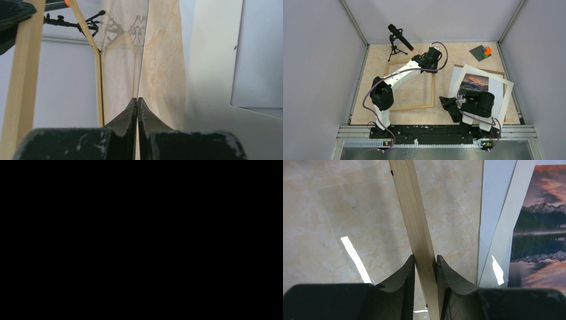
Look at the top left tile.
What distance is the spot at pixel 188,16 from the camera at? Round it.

The spot at pixel 188,16 sits about 12 cm away.

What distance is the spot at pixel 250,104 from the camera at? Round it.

The spot at pixel 250,104 sits about 8 cm away.

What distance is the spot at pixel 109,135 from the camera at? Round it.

The spot at pixel 109,135 sits about 3 cm away.

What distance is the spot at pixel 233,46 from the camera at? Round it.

The spot at pixel 233,46 sits about 8 cm away.

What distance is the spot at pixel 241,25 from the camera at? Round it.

The spot at pixel 241,25 sits about 8 cm away.

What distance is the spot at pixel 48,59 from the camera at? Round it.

The spot at pixel 48,59 sits about 77 cm away.

